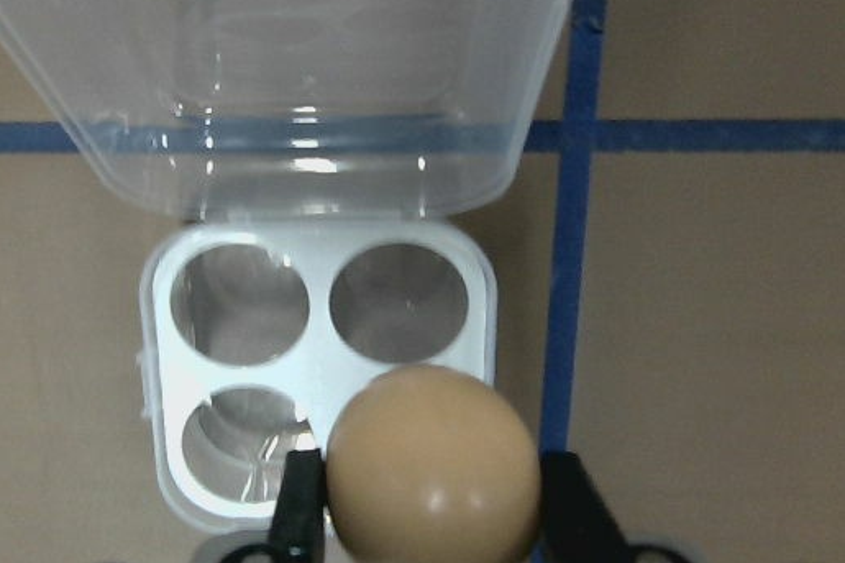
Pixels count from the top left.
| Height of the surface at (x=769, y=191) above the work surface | 0mm. |
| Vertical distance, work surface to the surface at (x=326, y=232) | 31mm. |
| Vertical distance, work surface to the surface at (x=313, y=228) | 31mm. |
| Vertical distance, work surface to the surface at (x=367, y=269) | 15mm. |
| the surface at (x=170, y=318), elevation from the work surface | 32mm. |
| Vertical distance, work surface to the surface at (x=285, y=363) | 28mm. |
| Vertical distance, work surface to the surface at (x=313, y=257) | 31mm. |
